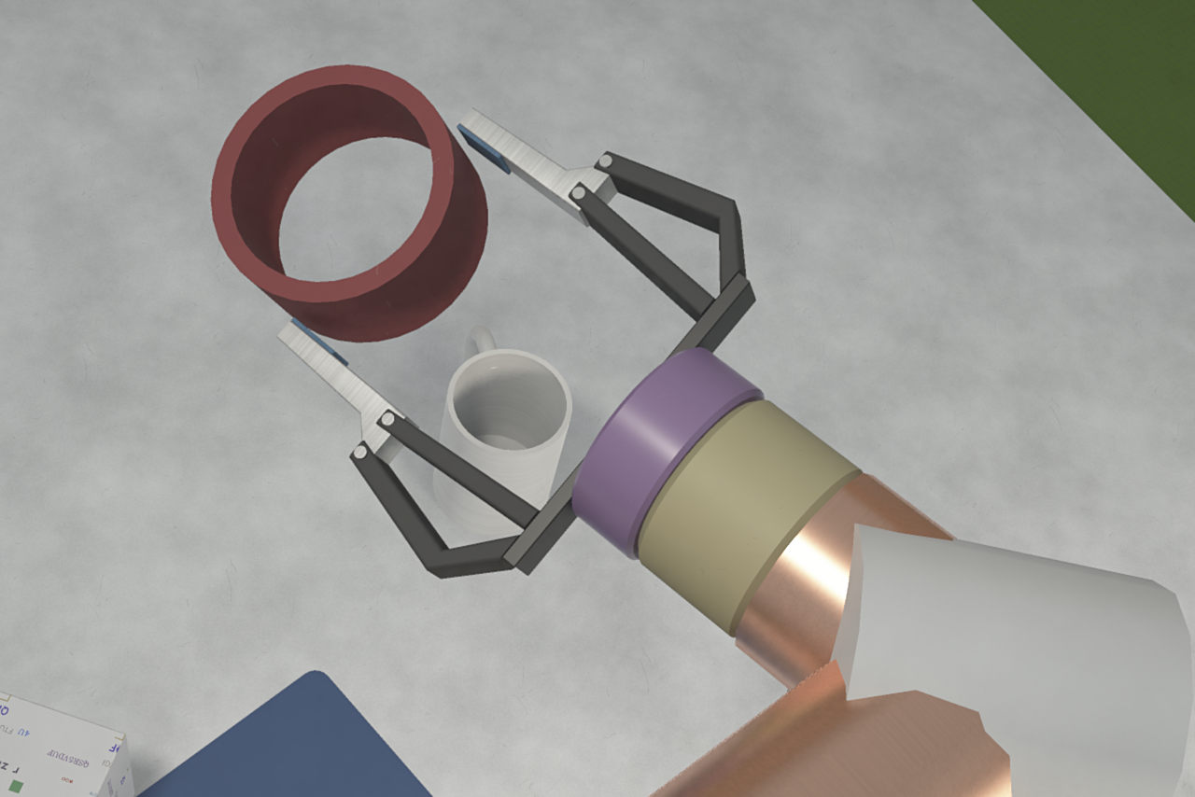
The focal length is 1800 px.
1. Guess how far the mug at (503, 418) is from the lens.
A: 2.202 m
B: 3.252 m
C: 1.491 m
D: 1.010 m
D
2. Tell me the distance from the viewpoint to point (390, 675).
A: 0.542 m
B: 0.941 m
B
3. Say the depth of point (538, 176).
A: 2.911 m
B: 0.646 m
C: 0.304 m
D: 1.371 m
B
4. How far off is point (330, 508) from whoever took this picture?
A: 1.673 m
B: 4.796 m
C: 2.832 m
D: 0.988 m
D
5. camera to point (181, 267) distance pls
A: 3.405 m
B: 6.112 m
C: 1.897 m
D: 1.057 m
D
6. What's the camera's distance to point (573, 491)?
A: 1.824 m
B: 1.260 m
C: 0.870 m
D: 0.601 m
D
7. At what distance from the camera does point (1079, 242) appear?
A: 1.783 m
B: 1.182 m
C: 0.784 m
B
